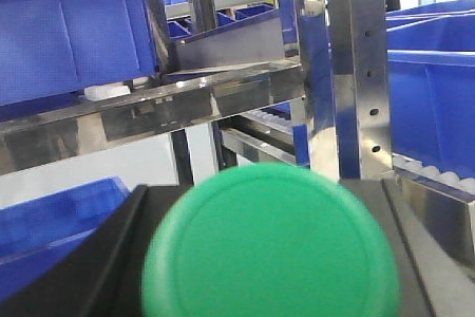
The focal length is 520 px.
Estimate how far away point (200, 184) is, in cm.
8.8
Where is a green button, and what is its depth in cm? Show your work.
Position in the image: (270, 266)
Endpoints: (146, 262), (394, 262)
Size in the image = 394 - 146 = 248 px
Real size ~ 3.7 cm
Depth = focal length * real size / size in the image = 520 * 3.7 / 248 = 7.8 cm
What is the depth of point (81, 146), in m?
0.472
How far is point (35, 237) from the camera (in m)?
1.173
